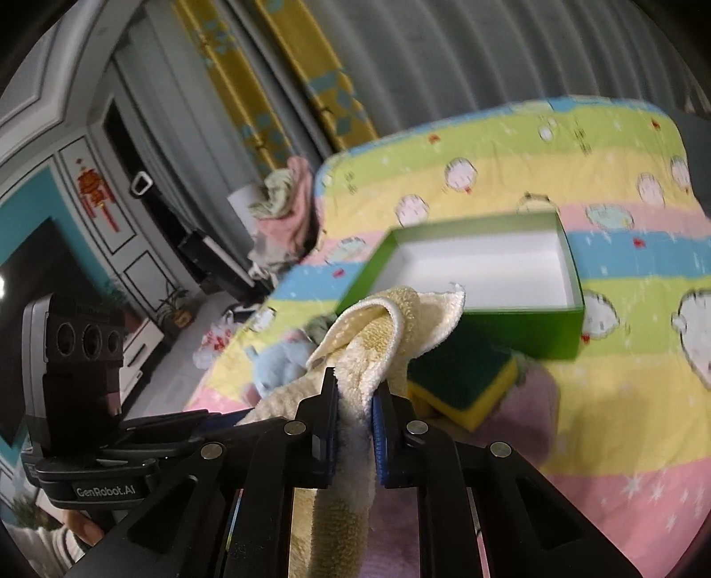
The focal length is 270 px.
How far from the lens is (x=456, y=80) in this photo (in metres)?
0.639

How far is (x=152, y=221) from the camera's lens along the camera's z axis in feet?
6.386

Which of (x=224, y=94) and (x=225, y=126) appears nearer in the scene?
(x=224, y=94)

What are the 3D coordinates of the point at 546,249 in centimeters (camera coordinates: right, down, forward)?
(28.5, -8.1, 32.6)

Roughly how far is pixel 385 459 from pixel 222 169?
5.008 feet

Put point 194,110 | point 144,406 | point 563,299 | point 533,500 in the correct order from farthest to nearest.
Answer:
point 144,406, point 194,110, point 563,299, point 533,500

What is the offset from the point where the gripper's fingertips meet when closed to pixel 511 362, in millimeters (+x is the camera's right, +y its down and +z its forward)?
(118, 7, 49)

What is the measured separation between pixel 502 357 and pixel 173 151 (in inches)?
74.09

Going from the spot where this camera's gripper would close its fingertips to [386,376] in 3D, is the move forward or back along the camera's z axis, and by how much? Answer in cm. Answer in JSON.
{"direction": "back", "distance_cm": 2.3}

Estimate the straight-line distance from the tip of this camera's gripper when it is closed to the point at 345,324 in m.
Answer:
0.028

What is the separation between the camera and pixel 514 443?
16.2 cm

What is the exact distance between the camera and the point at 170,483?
0.049m

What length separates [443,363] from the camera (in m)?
0.214

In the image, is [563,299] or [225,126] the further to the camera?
[225,126]

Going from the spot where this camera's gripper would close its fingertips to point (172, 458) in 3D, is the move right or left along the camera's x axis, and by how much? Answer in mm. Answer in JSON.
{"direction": "left", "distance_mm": 71}

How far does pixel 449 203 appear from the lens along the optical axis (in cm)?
53.8

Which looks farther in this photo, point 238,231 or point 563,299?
point 238,231

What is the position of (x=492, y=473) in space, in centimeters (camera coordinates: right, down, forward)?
(3.7, 4.4, 5.5)

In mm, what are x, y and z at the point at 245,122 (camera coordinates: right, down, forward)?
(-495, -833, 986)

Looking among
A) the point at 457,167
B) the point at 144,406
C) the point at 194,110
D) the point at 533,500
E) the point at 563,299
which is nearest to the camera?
the point at 533,500

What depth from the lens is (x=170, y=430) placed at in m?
0.128

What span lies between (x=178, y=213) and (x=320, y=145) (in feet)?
2.938

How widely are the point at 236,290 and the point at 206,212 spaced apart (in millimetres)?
581

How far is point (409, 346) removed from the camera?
11.6cm

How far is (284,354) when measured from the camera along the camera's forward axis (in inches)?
11.49

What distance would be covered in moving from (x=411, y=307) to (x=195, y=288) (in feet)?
8.846

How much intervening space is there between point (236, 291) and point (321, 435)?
1499 mm
